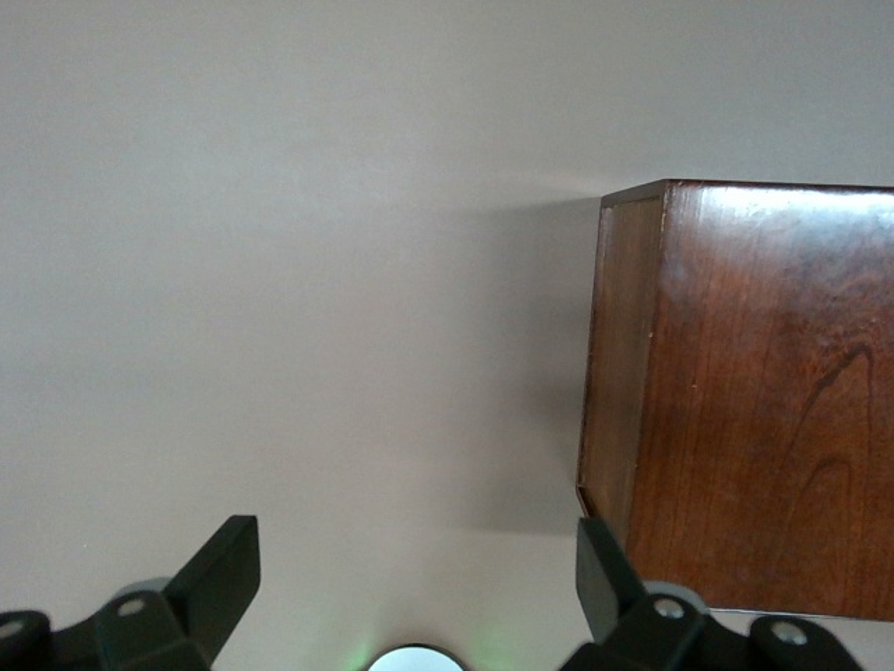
What's the lateral misalignment of the wooden box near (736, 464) relative to the jaws?
Right: 23.3cm.
Along the approach vector, what's the offset from the TCP to the wooden box?
25.3cm.
